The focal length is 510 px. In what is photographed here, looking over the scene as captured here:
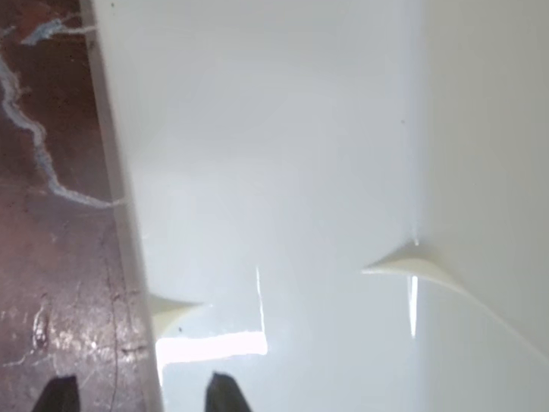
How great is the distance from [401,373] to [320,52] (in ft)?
0.313

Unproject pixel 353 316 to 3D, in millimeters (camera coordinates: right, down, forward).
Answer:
(20, 28, 163)

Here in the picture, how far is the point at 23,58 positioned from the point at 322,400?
12.6 cm

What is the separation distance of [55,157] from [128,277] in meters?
0.037

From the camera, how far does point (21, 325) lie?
13.2 centimetres

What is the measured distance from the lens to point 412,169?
6.01 inches

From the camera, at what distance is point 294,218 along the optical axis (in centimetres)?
14.6

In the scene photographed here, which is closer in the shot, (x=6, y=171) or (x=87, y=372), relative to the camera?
(x=6, y=171)

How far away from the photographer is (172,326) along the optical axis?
0.480 feet

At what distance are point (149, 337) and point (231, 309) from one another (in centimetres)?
2.4

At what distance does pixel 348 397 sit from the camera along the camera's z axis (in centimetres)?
17.3

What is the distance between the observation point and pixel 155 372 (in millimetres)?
152

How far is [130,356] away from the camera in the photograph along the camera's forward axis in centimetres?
14.7

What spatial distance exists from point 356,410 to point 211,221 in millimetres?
74

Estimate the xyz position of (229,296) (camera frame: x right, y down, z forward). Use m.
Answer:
(-0.014, 0.023, 0.148)

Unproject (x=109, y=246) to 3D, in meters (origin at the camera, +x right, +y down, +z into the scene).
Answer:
(-0.044, 0.010, 0.133)

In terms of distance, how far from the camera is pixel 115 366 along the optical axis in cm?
14.6

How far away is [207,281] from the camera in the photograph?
0.473 ft

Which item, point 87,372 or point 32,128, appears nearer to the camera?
point 32,128

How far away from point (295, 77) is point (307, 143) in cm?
1.7
